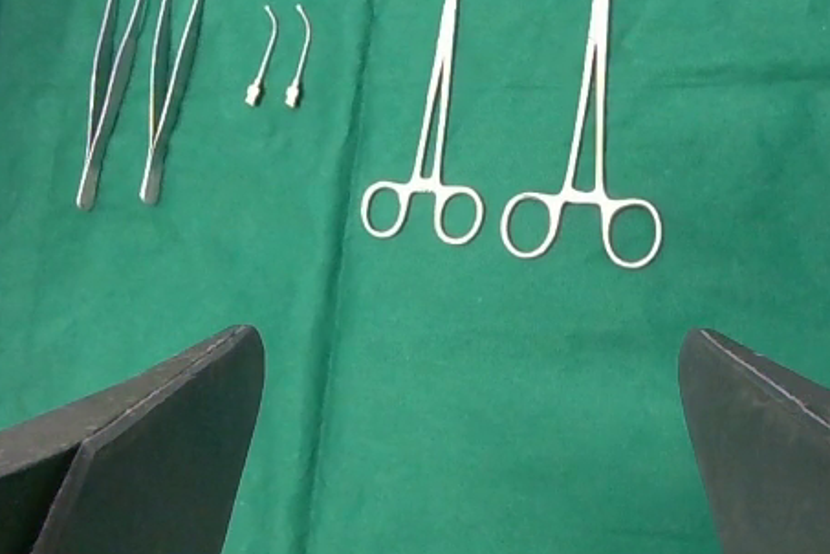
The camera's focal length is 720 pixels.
fingertips to the thin silver instrument at (594, 197) under 300 mm?
Answer: Yep
The cloth at (471, 505): nearer than 90 mm to the end effector's fingertips?
Answer: Nope
